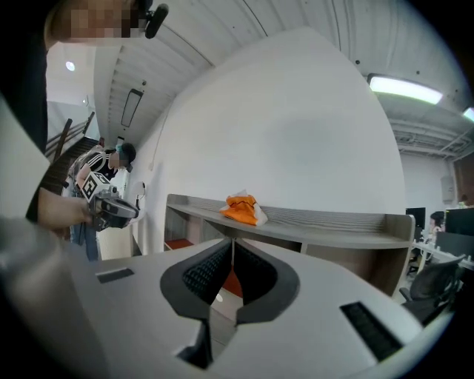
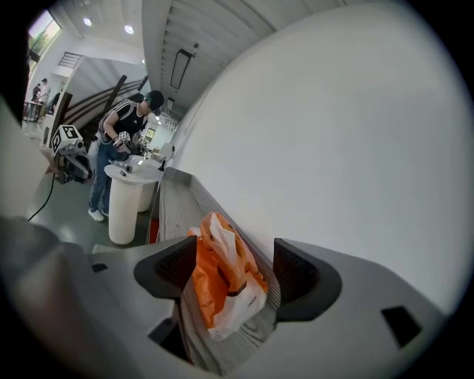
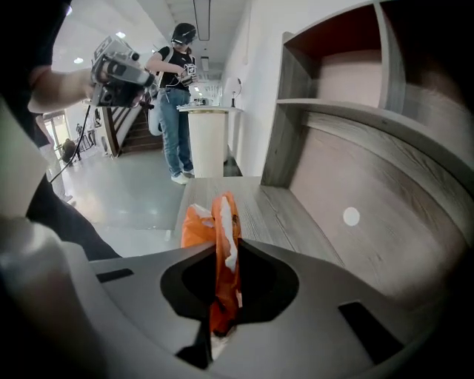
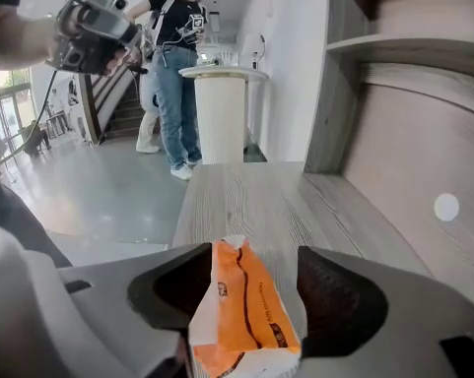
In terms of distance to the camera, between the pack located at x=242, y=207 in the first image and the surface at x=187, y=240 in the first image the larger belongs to the surface at x=187, y=240 in the first image.
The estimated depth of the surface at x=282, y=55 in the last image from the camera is 0.703 m.
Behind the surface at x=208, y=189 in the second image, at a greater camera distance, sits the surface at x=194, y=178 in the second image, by 0.110 m.
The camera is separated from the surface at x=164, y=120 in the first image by 1.428 m.
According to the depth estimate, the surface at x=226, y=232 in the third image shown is 0.093 m from the camera.
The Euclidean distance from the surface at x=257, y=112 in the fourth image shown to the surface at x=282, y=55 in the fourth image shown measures 0.806 m.
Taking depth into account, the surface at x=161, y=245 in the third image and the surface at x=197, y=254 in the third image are 0.859 m apart.
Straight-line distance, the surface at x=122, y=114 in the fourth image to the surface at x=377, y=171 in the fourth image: 3.728 m.
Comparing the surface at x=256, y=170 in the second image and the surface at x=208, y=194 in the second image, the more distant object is the surface at x=208, y=194 in the second image.
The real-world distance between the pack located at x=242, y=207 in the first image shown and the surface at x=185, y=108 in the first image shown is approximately 1.244 m.
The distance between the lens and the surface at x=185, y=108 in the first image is 1.003 m.
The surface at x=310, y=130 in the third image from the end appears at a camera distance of 0.157 m.
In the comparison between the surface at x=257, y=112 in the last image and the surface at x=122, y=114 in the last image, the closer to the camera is the surface at x=257, y=112 in the last image.
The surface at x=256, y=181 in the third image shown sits 0.517 m from the camera.
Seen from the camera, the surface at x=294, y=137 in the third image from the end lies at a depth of 0.177 m.
